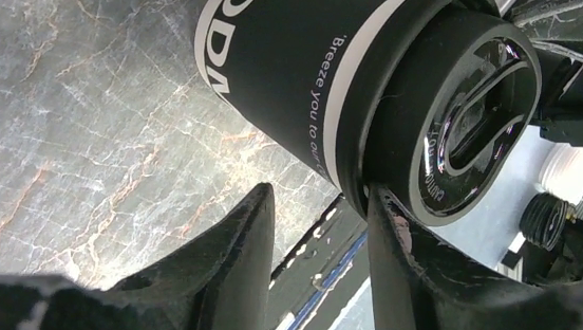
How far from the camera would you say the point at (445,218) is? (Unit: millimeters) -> About 151 mm
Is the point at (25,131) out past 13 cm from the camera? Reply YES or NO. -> YES
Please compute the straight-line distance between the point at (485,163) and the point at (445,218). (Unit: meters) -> About 0.028 m
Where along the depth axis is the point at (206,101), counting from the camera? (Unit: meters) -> About 0.223 m
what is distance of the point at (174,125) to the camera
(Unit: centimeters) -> About 21.7 cm
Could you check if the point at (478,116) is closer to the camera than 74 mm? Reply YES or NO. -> NO
